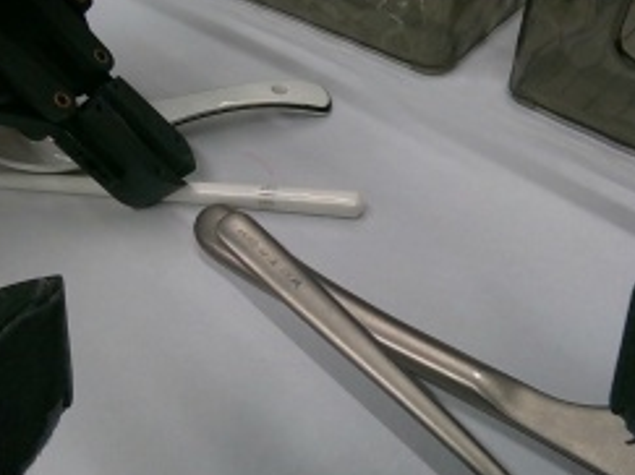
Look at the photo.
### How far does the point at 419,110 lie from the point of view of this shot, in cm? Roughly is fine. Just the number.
22

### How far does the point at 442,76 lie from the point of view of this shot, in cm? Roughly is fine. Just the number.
23

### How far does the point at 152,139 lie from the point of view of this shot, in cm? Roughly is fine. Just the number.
19

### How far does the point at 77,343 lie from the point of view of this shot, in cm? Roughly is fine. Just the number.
17

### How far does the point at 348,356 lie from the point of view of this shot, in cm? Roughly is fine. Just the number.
16

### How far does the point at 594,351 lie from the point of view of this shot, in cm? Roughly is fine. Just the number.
15

